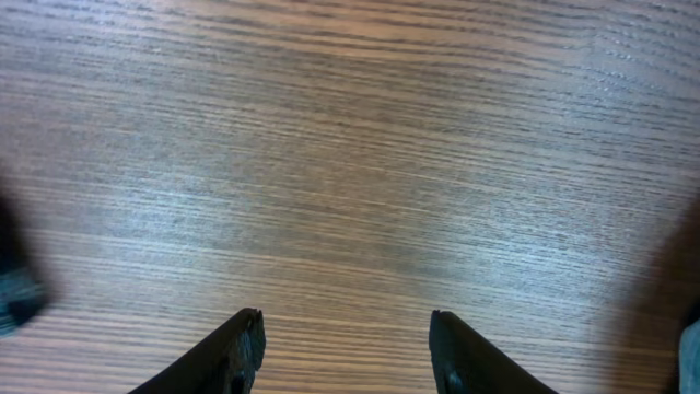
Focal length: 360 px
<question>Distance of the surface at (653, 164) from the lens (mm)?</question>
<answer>131 mm</answer>
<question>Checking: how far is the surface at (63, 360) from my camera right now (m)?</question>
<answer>0.186 m</answer>
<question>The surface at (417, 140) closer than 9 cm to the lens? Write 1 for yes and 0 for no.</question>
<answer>0</answer>
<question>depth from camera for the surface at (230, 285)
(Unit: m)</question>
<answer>0.160 m</answer>
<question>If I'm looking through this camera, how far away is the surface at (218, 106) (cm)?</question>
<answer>12.2 cm</answer>
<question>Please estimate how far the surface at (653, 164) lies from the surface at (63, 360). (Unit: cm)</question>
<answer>28.7 cm</answer>
